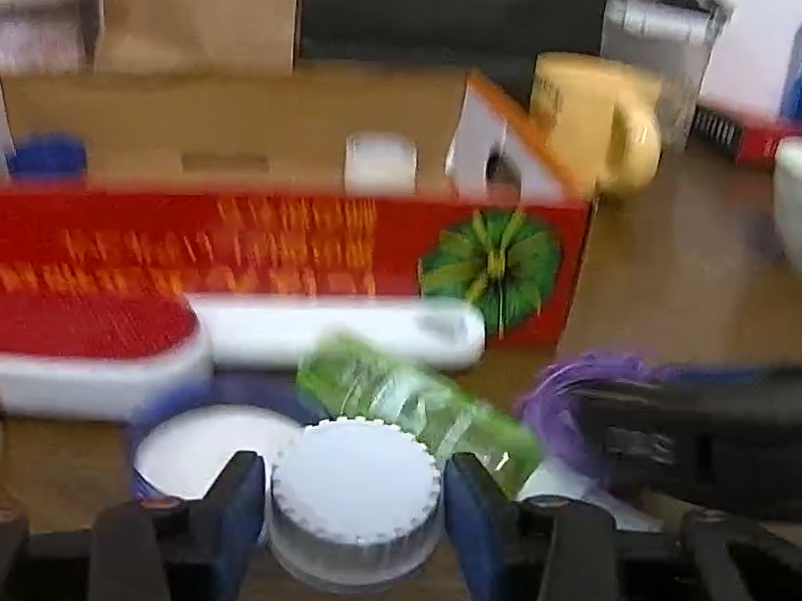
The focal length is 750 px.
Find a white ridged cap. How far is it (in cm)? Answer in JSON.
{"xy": [352, 519], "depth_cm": 12.8}
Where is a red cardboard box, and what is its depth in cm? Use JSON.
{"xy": [264, 151], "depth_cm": 48.9}
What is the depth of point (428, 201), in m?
0.275
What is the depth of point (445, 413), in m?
0.223
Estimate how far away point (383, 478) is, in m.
0.135
